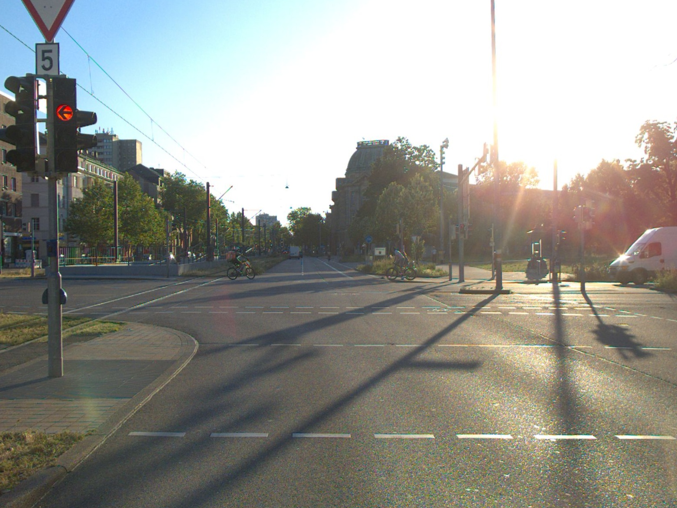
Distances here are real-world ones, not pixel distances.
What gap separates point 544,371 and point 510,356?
1.53 meters

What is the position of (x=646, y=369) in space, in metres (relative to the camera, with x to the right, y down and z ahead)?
(4.18, 1.49, 9.67)

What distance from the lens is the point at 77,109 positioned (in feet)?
27.3

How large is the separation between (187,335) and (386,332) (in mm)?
3749

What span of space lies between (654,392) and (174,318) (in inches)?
436

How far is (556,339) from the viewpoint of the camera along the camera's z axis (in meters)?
12.9

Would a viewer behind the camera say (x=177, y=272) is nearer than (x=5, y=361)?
No

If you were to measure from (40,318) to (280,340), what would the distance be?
7.69 meters

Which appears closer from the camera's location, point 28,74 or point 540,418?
point 540,418

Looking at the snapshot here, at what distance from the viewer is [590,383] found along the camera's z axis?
861 centimetres

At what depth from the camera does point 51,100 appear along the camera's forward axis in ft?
28.0

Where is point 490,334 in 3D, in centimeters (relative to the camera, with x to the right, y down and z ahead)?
(289, 146, 1345)

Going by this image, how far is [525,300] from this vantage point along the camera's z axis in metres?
22.5

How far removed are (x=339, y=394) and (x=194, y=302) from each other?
14.5m

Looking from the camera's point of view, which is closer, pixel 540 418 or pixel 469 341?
pixel 540 418

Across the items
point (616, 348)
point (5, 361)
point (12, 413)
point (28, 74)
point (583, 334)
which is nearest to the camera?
point (12, 413)

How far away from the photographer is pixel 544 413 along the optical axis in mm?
6788

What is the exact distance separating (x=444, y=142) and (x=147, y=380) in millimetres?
67885

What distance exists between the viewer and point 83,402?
278 inches

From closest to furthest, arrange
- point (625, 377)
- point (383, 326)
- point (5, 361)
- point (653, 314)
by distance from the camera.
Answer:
1. point (625, 377)
2. point (5, 361)
3. point (383, 326)
4. point (653, 314)

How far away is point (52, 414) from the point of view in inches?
262

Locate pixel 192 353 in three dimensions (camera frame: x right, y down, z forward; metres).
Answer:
(-2.21, 1.44, 10.66)

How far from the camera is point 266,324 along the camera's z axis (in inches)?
592
